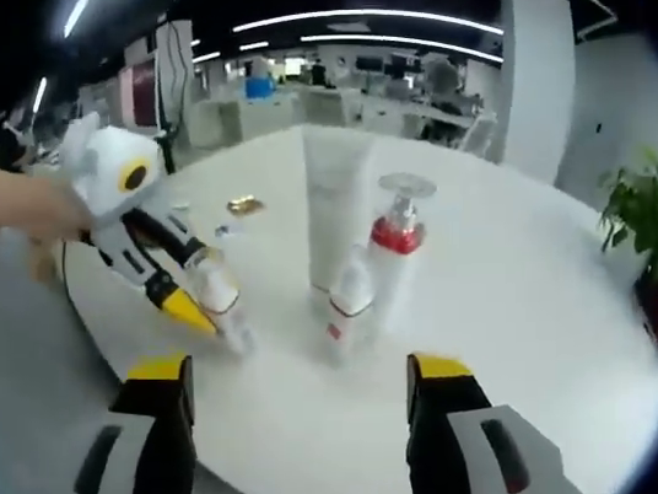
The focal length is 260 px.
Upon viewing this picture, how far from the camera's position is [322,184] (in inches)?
8.43

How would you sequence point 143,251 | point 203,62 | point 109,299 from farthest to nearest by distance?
point 203,62 > point 109,299 > point 143,251

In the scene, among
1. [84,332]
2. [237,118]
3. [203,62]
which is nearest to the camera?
[84,332]

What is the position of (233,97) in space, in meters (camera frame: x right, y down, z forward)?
(-1.157, -1.899, 2.740)

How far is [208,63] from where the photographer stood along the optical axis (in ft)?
11.74

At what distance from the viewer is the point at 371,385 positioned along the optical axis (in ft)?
0.73

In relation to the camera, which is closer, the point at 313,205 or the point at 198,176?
the point at 313,205

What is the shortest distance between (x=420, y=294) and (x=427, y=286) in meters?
0.02

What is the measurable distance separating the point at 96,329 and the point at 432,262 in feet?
1.61

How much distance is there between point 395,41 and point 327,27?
4.061 ft

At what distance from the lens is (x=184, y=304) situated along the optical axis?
0.580 feet

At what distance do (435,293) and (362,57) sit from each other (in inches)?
190.73

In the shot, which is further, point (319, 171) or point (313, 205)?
point (313, 205)

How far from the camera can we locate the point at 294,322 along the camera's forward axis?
28.0 centimetres

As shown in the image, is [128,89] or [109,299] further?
[128,89]

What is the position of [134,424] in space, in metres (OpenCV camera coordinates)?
(-0.055, 0.053, 0.046)

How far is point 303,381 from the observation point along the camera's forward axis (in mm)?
223

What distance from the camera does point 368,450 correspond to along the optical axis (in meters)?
0.17

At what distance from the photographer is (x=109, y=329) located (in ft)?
0.76

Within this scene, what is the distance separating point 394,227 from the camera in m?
0.19

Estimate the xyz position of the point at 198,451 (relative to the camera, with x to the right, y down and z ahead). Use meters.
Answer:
(-0.105, 0.178, 0.150)

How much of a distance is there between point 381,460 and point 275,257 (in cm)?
29.3

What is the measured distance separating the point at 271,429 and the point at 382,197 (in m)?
0.47
